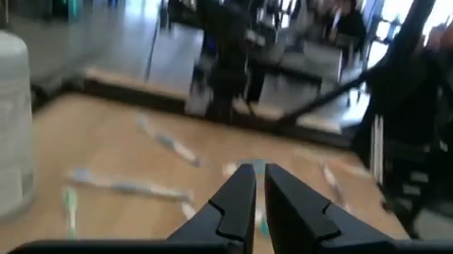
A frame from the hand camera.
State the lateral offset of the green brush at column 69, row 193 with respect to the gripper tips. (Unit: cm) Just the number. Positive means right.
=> -23.9
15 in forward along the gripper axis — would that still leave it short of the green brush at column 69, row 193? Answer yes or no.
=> no
